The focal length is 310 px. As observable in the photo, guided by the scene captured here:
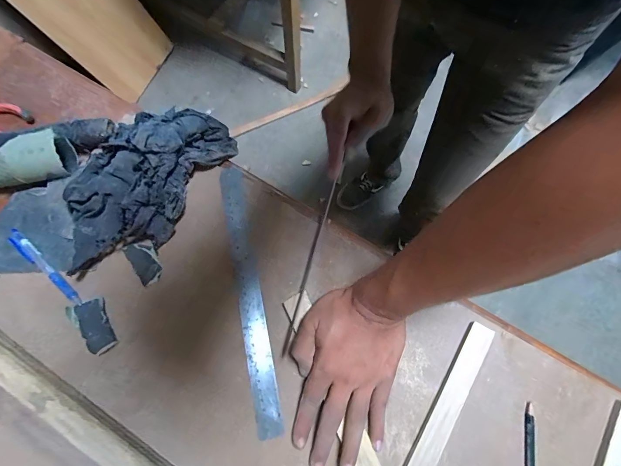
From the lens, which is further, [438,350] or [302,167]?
[302,167]

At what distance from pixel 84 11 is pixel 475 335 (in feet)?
5.804

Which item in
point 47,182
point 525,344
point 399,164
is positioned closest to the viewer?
point 525,344

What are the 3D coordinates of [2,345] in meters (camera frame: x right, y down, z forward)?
(-0.337, 0.123, 0.334)

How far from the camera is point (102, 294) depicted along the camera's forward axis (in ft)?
1.205

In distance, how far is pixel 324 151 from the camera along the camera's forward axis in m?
1.383

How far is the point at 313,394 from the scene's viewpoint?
0.321 meters

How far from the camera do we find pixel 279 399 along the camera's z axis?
337mm

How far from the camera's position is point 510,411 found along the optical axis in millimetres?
331

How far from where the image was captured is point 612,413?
325 mm

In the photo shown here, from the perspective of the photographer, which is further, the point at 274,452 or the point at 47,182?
the point at 47,182

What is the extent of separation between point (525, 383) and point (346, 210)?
2.921 feet

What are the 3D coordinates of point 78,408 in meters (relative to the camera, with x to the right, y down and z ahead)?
(-0.241, 0.183, 0.315)

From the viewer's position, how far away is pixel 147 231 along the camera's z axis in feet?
1.224

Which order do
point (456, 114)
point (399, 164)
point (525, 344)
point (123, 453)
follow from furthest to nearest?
point (399, 164), point (456, 114), point (525, 344), point (123, 453)

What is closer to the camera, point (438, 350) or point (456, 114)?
point (438, 350)

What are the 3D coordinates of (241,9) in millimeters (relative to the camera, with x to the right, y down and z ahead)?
(-316, -1012, 1440)

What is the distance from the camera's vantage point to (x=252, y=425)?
329 millimetres

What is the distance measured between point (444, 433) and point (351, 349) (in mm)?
136

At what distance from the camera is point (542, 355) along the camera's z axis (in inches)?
13.58

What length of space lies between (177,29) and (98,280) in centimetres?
150.4

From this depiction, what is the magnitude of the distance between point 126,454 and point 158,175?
12.02 inches

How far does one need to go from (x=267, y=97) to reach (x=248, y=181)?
3.619 ft
